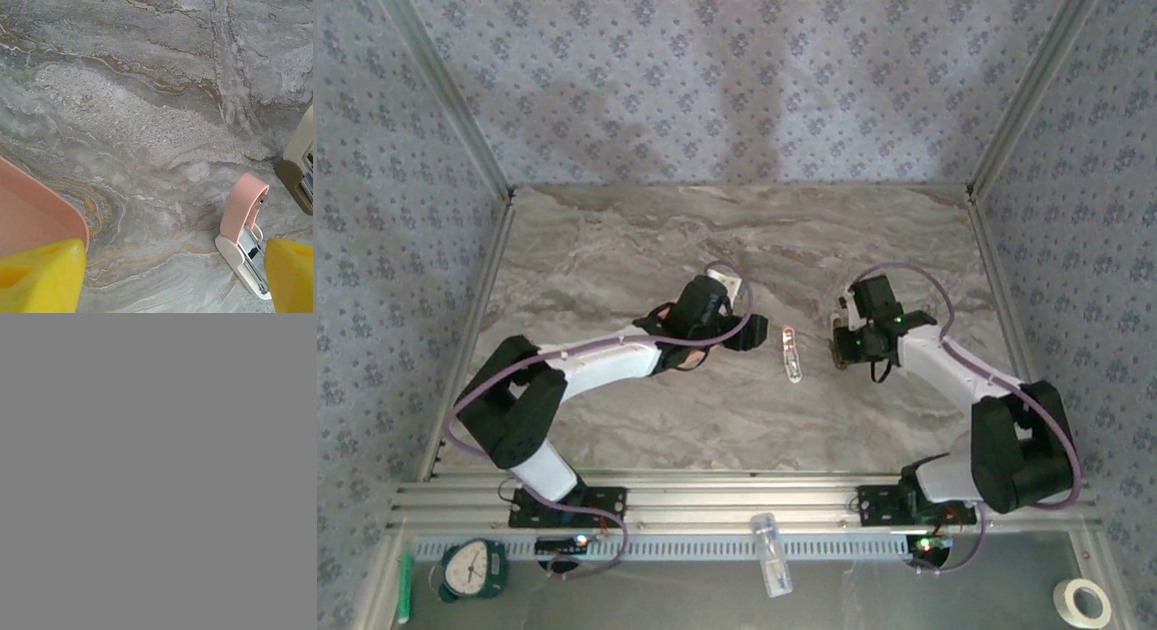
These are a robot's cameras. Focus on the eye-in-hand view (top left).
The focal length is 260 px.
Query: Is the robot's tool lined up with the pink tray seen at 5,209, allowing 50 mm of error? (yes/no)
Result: no
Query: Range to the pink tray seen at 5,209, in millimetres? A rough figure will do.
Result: about 158 mm
